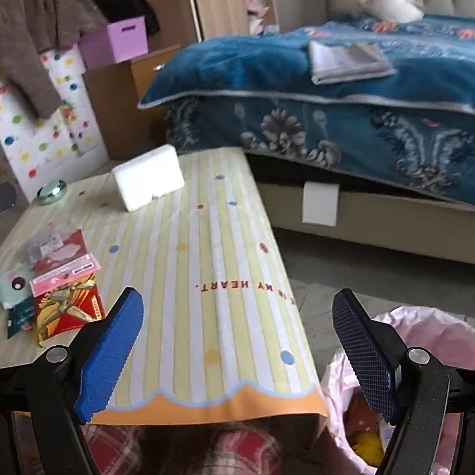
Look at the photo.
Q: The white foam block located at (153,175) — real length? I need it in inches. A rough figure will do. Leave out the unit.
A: 4
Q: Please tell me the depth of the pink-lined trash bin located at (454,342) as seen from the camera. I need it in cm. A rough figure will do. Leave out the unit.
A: 34
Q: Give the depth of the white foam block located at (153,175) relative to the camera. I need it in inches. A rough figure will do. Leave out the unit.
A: 17
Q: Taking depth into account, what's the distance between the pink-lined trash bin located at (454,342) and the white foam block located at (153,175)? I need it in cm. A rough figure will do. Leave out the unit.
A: 52
